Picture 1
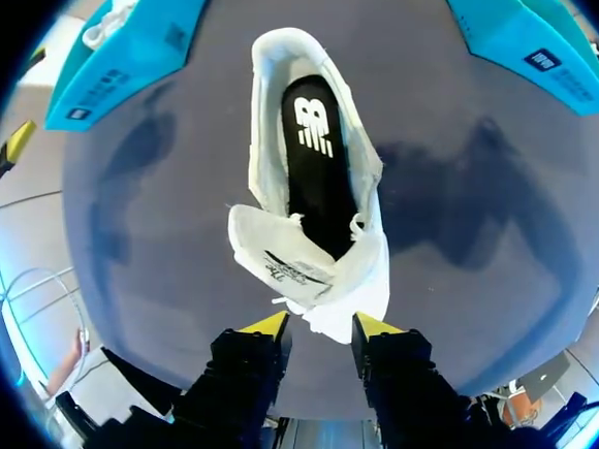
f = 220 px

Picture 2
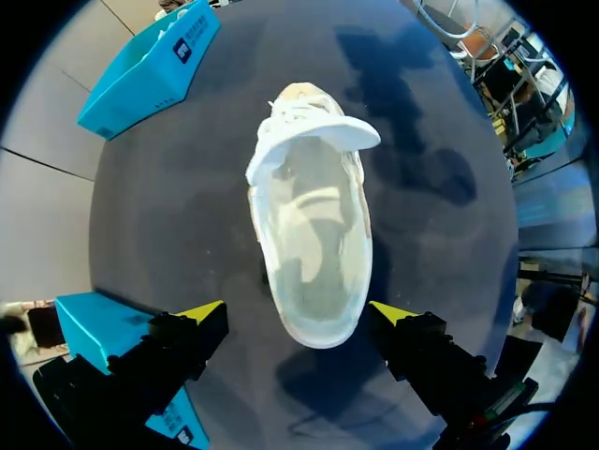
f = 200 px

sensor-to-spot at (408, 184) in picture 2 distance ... 22.9 centimetres.
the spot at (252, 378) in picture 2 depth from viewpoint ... 22.9 centimetres.
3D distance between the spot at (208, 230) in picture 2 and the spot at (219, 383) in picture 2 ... 24.8 centimetres.
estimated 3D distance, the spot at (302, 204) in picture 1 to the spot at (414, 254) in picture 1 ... 14.0 centimetres.
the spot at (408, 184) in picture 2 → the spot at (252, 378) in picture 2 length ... 35.3 centimetres.
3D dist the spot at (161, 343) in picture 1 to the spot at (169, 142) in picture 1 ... 37.9 centimetres.
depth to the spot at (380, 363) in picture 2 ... 21.2 centimetres.
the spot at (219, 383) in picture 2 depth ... 23.3 centimetres.
